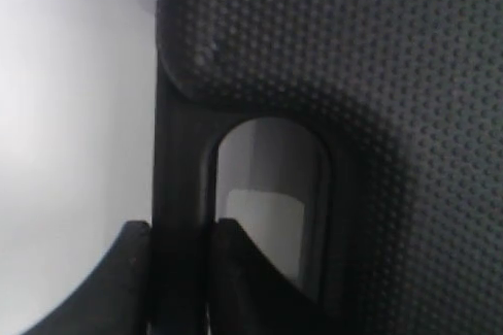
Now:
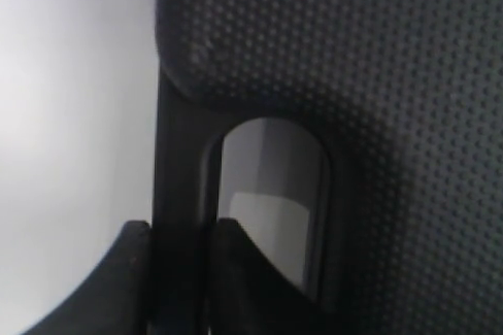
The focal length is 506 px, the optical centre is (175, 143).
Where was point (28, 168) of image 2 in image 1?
out of view
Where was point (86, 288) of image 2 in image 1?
on the gripper
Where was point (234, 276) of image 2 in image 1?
on the gripper
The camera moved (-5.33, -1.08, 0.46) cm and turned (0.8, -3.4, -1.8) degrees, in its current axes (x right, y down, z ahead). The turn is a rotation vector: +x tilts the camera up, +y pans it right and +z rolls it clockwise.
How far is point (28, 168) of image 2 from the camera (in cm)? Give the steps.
In image 1: out of view, so can't triangulate
Estimated depth ~ 17.0 cm
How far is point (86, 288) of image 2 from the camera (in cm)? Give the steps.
In image 1: it moves with the camera, so can't triangulate
Estimated depth ~ 8.5 cm
